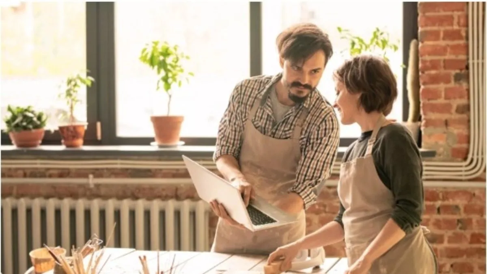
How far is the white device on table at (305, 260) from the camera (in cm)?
239.5
